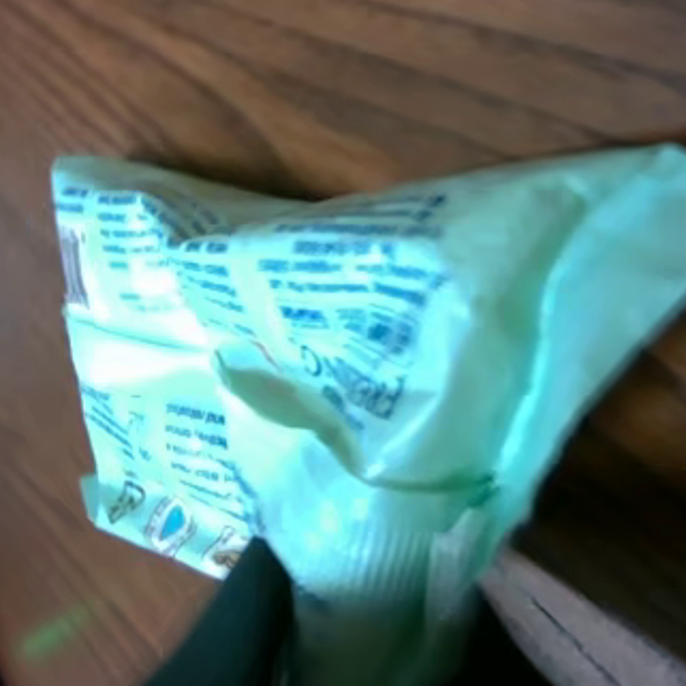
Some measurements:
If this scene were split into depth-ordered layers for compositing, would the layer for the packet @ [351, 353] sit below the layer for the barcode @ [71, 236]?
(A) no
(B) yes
(A) no
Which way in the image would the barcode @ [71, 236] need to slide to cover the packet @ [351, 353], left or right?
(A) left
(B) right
(B) right
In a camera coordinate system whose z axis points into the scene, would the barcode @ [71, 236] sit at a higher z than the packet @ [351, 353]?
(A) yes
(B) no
(A) yes
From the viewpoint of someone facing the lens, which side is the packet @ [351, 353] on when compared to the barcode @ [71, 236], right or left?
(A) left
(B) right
(A) left
